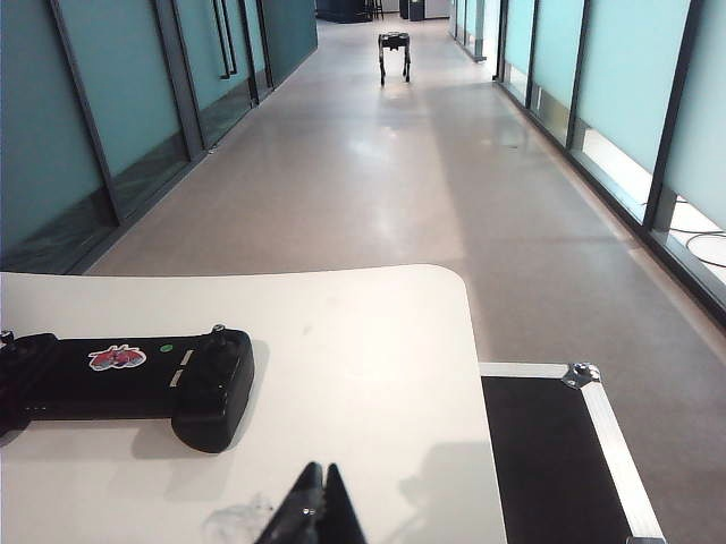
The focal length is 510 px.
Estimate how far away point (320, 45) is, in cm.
709.3
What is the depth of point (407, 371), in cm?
45.2
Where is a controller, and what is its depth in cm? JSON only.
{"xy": [193, 380], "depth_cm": 39.4}
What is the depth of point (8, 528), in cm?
33.6
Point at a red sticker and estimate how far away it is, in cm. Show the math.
Pixel: (115, 357)
Endpoints: (91, 359), (145, 354)
Apparent size = √((145 − 91)² + (359 − 354)²) = 54 px
Physical size ≈ 4.5 cm
Distance = focal length × physical size / apparent size = 510 × 4.5 / 54 = 42.5 cm
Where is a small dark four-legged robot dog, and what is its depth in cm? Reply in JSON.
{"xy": [391, 40], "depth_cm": 556.0}
